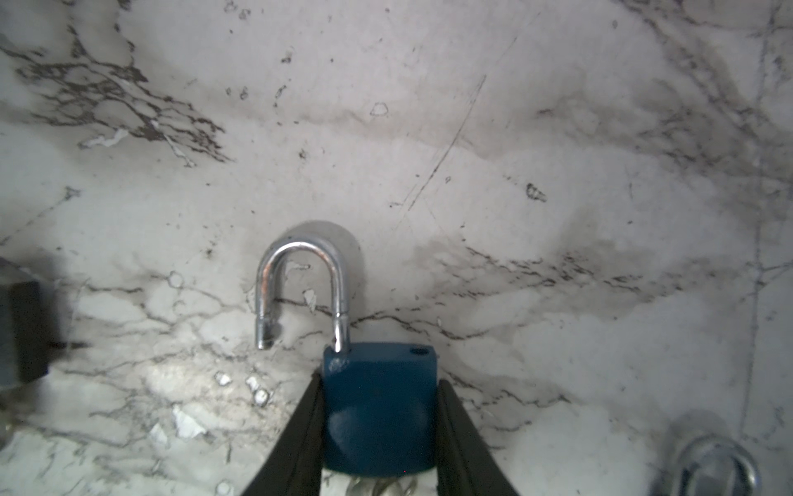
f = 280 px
Q1. Measure the gap from the fingertips to the blue padlock at (381, 412).
A1. 0.9 centimeters

